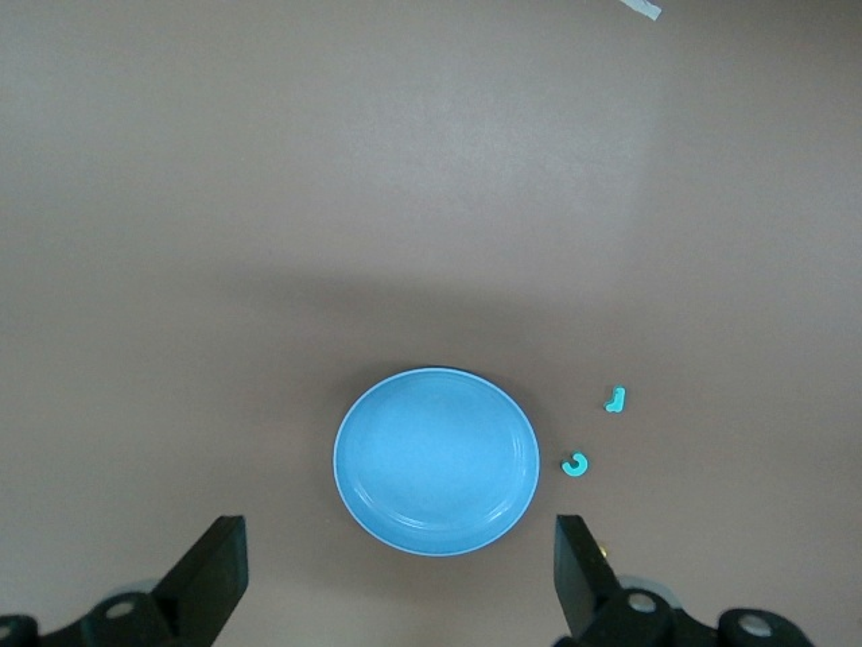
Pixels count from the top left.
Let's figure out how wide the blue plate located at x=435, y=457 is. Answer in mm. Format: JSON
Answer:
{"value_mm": 197}
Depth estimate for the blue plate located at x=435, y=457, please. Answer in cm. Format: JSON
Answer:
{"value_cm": 52.0}
